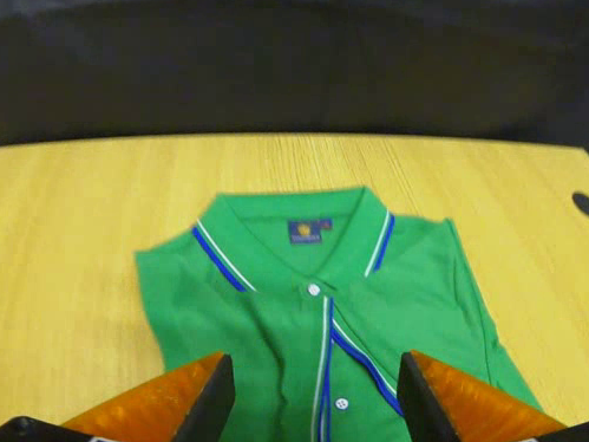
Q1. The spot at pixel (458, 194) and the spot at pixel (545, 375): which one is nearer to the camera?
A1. spot at pixel (545, 375)

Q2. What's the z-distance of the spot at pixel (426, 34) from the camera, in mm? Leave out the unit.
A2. 325

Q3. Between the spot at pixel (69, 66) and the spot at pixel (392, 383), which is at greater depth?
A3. spot at pixel (69, 66)

